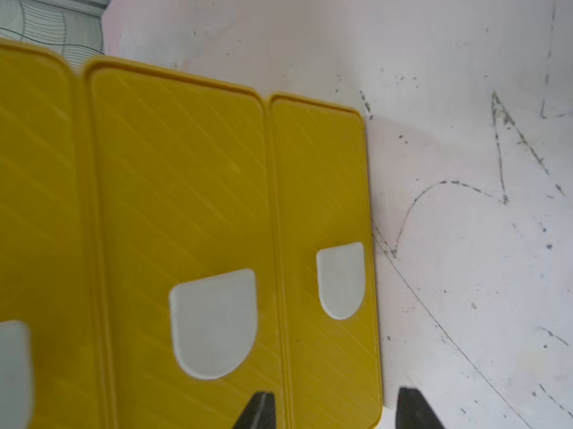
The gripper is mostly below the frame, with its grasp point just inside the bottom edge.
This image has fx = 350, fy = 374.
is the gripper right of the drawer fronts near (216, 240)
Yep.

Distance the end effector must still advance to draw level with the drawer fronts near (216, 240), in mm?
61 mm.

